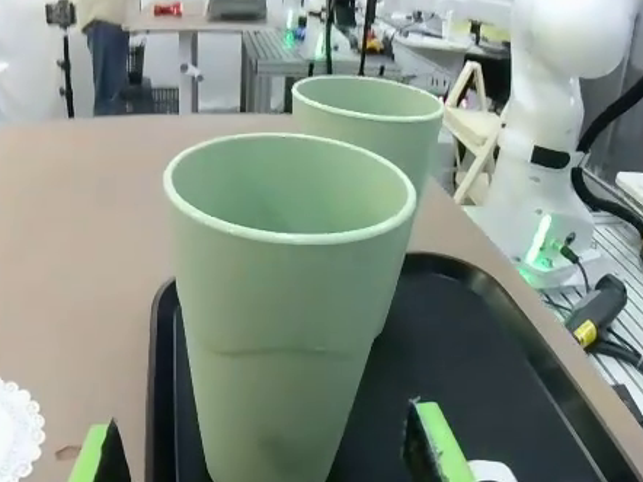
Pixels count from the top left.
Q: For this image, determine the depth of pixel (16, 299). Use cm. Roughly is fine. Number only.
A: 35
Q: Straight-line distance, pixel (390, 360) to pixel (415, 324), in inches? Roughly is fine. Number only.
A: 2
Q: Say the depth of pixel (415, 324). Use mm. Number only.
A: 374
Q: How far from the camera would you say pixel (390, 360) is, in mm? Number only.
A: 338
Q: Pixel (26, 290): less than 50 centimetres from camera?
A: Yes.
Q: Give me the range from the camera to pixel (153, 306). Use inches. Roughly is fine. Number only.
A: 14
